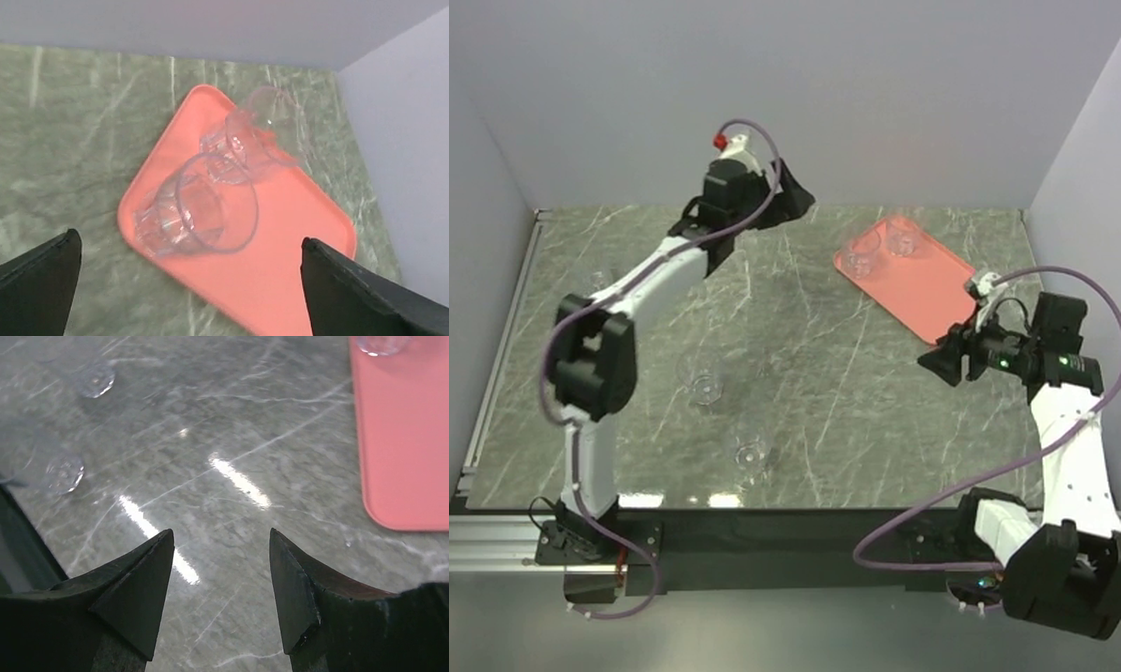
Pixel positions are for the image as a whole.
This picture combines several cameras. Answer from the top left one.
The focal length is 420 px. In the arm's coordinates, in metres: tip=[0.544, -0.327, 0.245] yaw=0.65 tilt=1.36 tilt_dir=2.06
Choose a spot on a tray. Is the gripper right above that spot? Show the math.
Tray: at (283, 289)
Going straight down, the gripper lands at: (22, 313)
Offset right in the picture ~ 0.273 m
Offset up in the picture ~ 0.054 m
Picture right, in the arm's axes = (cos(yaw), sin(yaw)) = (cos(0.65), sin(0.65)) = (0.796, 0.605)
Picture up, in the arm's axes = (-sin(yaw), cos(yaw)) = (-0.605, 0.796)
Move = offset right * picture right + offset up * picture up = 0.273 * (0.796, 0.605) + 0.054 * (-0.605, 0.796) = (0.185, 0.208) m
New position = tip + move = (0.544, -0.327) + (0.185, 0.208) = (0.729, -0.119) m
Length of the move = sqrt(0.185**2 + 0.208**2) = 0.278 m
Lined up (within 0.02 m)? 0.278 >= 0.02, so no
